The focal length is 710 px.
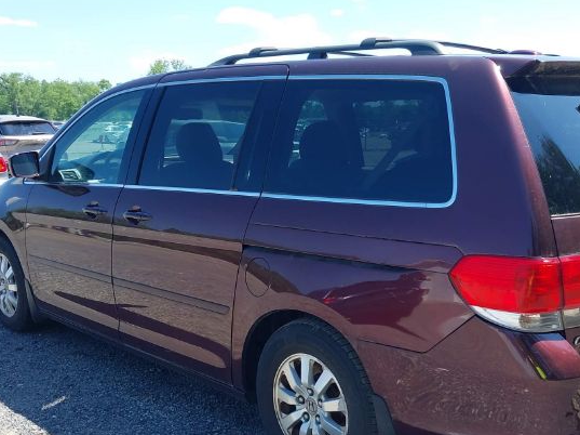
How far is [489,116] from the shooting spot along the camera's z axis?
2652 mm

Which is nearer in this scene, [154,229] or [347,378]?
[347,378]

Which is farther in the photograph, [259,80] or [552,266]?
[259,80]

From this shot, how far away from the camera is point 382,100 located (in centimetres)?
310

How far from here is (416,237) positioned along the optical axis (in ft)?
8.77

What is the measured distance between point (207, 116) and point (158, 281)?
3.14 ft

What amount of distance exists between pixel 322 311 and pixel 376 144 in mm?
757

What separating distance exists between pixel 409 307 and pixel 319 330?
529 mm

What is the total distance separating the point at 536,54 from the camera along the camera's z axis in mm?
2930

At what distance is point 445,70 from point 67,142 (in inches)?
122

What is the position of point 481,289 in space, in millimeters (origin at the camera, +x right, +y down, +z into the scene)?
(684, 256, 2474)

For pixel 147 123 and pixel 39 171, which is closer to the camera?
pixel 147 123

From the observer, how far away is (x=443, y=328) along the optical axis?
8.43 feet

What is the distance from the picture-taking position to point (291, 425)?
129 inches

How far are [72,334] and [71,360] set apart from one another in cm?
63

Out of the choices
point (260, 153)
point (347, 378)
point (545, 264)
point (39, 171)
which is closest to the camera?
point (545, 264)

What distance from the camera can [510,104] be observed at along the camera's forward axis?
2658 millimetres

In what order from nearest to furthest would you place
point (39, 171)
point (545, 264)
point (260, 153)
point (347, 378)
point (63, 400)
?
point (545, 264)
point (347, 378)
point (260, 153)
point (63, 400)
point (39, 171)

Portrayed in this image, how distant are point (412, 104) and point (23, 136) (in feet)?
53.4

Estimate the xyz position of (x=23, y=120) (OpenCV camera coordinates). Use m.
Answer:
(-6.53, -2.36, 18.18)

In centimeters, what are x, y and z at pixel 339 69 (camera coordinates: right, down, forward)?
(23, -69, 333)

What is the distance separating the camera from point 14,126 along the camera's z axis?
1808 centimetres

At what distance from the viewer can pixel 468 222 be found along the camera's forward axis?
2.55 meters
